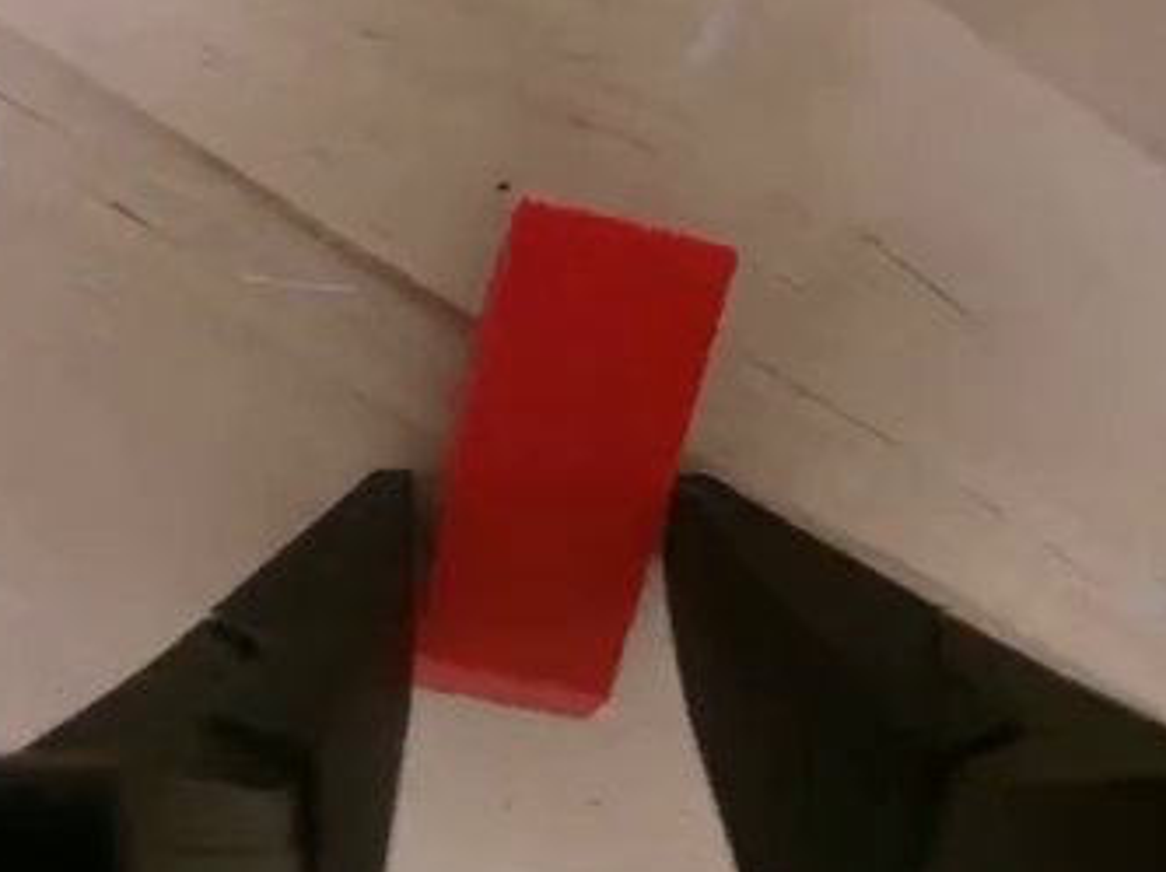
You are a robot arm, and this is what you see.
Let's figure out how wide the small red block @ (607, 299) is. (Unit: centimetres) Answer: 2.0
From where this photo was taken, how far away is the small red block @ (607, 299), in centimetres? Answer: 10.0
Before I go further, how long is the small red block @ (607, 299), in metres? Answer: 0.046
